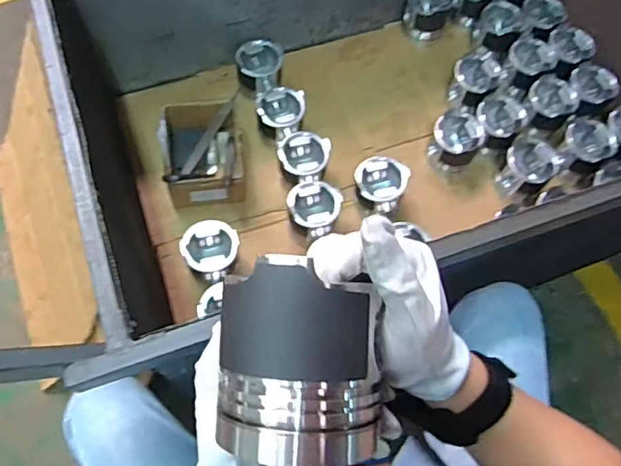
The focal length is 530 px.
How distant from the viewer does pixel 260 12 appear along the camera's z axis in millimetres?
1120

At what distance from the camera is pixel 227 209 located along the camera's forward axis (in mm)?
1079

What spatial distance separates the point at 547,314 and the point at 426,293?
3.757 feet

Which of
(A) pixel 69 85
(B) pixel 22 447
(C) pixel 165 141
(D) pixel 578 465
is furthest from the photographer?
(B) pixel 22 447

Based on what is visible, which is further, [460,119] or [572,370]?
[572,370]

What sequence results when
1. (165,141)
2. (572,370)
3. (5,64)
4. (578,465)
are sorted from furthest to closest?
(5,64), (572,370), (165,141), (578,465)

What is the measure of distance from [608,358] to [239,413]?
3.948 ft

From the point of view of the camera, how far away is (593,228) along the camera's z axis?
1.108 m

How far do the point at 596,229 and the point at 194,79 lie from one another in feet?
2.977

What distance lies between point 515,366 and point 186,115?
776 mm

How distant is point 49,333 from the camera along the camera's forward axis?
1072mm

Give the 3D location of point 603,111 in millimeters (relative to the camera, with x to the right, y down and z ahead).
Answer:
(616, -256, 1145)

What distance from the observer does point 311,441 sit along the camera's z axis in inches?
11.71

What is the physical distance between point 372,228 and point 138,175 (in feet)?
3.002

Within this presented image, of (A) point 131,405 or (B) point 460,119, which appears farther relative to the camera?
(B) point 460,119

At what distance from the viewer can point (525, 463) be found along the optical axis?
35.3 cm

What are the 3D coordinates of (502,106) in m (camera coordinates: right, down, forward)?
(0.402, -0.264, 1.127)

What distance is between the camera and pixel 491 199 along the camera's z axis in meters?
1.120

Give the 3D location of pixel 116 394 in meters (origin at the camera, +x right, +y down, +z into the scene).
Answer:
(-0.250, 0.208, 0.670)

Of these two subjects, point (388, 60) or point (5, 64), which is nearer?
point (388, 60)

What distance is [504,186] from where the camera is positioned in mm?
1092

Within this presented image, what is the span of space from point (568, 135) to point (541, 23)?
11.14 inches

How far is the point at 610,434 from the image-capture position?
1192 mm
